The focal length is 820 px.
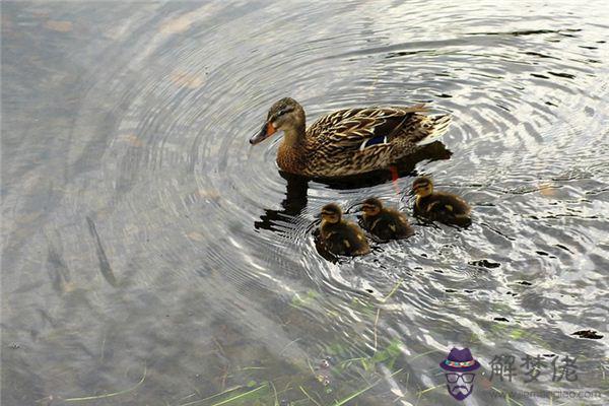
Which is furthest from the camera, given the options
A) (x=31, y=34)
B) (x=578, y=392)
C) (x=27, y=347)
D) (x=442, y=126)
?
(x=31, y=34)

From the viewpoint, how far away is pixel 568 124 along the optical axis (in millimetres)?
6090

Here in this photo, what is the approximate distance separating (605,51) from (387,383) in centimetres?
421

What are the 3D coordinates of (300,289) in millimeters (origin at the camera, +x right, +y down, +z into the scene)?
(-21, 506, 4758)

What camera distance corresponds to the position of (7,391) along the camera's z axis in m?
4.32

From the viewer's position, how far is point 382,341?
14.1 feet

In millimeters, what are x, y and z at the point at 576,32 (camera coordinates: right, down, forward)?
(2403, -1505, 7223)

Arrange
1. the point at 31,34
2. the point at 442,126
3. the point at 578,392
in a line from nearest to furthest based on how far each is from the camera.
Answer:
1. the point at 578,392
2. the point at 442,126
3. the point at 31,34

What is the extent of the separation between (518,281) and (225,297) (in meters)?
1.68

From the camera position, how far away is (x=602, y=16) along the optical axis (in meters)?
7.39

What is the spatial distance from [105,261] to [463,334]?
7.51 feet

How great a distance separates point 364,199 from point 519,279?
1.47 meters

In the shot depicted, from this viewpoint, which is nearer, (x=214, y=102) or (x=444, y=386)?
(x=444, y=386)

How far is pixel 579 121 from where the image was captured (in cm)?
612

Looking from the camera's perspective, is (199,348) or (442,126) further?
(442,126)

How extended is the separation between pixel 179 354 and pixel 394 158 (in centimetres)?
256

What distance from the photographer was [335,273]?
4859mm

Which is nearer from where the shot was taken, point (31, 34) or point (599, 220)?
point (599, 220)

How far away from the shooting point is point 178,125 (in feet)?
21.3

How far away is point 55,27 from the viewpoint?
745 cm

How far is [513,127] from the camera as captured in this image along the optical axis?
616 cm

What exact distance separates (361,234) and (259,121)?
187cm

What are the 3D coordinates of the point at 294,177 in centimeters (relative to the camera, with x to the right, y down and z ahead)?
(-7, -19, 612)
